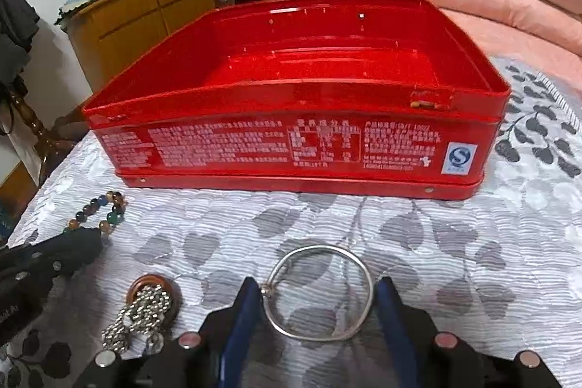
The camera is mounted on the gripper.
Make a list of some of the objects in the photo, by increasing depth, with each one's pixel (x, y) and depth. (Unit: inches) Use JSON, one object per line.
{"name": "brown wooden ring", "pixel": [172, 290], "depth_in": 5.0}
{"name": "colorful beaded bracelet", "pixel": [116, 215], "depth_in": 6.4}

